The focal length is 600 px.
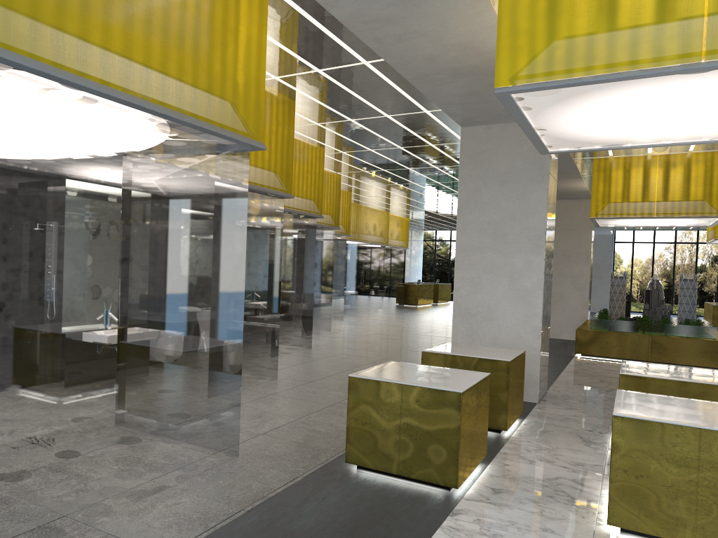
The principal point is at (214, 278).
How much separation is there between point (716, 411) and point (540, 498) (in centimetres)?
187

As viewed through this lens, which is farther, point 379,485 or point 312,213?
point 312,213

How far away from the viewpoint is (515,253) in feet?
37.9

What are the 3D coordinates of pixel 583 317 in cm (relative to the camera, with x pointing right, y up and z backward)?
(1398, -150, -2266)

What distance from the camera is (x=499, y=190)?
11.7 m

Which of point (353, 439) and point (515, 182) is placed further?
point (515, 182)

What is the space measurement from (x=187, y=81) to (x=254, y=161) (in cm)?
534

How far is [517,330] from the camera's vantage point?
11.5 meters

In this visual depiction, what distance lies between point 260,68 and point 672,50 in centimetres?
406

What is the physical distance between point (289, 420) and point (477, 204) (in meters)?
6.10

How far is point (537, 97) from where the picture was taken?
579 centimetres

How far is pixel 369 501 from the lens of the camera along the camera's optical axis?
6.24 meters

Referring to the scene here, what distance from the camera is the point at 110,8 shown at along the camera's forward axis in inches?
207

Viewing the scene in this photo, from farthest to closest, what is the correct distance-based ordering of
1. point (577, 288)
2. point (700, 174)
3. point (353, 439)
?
point (577, 288) > point (700, 174) > point (353, 439)

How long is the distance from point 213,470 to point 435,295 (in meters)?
41.3

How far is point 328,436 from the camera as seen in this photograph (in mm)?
8554

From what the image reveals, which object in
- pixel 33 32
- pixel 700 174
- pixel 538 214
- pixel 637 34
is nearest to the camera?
pixel 33 32

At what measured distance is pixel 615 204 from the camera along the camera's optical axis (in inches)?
676

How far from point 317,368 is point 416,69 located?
764 cm

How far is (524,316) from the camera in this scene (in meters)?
11.5

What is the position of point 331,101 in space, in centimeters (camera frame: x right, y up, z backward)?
(247, 370, -1250)

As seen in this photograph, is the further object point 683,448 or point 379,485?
point 379,485

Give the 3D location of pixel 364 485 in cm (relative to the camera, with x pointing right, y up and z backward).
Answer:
(167, -232, -668)
